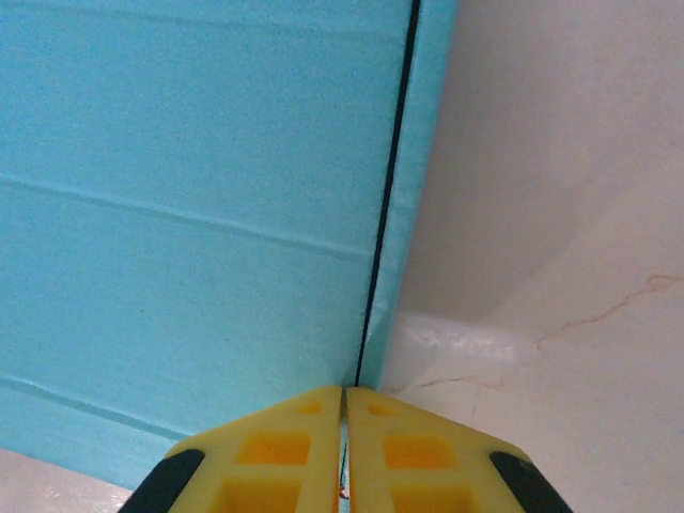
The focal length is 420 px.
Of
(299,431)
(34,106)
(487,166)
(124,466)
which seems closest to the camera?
(299,431)

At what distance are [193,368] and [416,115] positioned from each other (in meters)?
0.103

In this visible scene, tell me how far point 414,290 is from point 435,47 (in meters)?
0.057

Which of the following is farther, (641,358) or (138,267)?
(138,267)

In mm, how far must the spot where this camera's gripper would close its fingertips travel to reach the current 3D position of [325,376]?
28

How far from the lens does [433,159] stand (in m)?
0.097

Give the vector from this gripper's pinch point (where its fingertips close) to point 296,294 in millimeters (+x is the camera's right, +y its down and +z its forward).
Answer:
(-13, -23, 22)

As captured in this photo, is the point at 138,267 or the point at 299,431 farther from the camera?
the point at 138,267

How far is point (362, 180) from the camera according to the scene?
0.328 ft

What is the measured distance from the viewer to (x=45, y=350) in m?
0.153

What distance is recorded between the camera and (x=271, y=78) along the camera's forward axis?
3.83 inches

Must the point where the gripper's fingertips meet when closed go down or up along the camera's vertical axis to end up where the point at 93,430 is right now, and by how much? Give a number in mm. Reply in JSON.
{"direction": "down", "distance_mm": 36}

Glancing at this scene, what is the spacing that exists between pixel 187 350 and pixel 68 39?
0.303ft

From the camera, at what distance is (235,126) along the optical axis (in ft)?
0.340

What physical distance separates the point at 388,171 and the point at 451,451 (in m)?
0.060

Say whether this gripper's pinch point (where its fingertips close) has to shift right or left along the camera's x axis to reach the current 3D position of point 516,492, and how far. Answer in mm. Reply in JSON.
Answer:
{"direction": "right", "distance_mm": 22}

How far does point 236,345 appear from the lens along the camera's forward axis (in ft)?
0.420

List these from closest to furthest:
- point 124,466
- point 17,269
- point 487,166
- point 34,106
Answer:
point 487,166, point 34,106, point 17,269, point 124,466

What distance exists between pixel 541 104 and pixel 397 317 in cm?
6.2

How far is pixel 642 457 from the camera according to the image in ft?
0.353

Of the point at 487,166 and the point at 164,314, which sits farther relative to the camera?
the point at 164,314

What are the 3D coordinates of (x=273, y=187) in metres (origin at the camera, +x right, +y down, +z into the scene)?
(-0.017, -0.017, 0.106)

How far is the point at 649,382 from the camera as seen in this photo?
0.100 m

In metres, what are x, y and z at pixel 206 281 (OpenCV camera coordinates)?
(-0.039, 0.007, 0.122)

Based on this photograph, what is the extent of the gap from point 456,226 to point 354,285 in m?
0.030

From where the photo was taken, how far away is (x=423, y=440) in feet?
0.234

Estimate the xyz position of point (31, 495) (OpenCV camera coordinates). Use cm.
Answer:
(-15.3, 11.9, 20.7)
